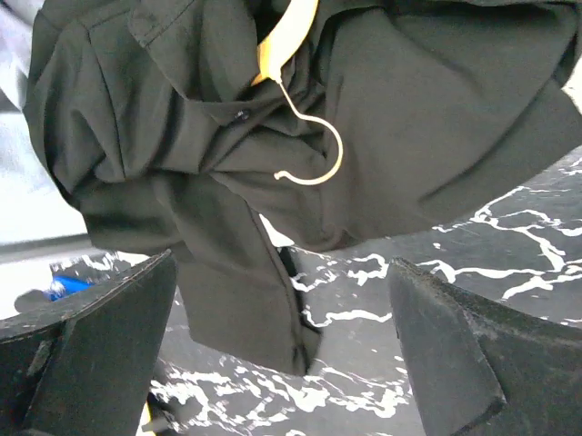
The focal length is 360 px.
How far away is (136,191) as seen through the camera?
0.348 meters

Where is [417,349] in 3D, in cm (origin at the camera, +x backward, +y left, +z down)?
(-11.7, -4.4, 4.2)

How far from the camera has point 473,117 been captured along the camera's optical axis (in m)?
0.237

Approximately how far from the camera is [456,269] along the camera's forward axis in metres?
0.292

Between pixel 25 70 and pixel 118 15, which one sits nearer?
pixel 118 15

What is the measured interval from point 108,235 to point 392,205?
25.9 centimetres

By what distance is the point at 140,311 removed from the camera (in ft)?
0.378

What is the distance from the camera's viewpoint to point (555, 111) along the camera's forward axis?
0.242 m

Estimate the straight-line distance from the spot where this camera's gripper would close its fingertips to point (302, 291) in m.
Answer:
0.206

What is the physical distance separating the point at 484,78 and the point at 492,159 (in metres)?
0.061

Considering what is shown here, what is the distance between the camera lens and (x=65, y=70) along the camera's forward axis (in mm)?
275

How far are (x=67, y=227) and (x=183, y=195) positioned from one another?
0.557 ft

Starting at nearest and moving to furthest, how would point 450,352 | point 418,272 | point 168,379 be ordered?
1. point 450,352
2. point 418,272
3. point 168,379

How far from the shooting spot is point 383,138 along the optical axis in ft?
0.830

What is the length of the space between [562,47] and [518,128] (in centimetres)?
5.2

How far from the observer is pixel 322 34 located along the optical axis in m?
0.267

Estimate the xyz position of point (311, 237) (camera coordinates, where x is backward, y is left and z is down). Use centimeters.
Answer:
(-30.3, -2.3, 1.4)

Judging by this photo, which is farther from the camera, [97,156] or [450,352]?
[97,156]

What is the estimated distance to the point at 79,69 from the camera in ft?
0.868

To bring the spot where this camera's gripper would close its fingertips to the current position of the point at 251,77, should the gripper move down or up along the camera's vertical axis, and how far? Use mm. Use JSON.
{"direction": "up", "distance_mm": 115}

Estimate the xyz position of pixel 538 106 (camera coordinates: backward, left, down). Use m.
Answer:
(-0.237, -0.171, -0.077)

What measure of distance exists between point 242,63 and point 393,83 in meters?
0.103

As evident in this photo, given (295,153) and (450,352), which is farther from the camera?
(295,153)

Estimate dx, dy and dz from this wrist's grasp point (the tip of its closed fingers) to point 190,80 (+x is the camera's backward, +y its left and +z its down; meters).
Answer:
(-0.081, 0.059, -0.110)

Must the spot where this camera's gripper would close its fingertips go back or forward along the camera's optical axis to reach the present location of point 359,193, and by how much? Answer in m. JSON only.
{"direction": "forward", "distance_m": 0.123}

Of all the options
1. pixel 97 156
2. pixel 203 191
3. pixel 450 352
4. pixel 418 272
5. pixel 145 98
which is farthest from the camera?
pixel 203 191
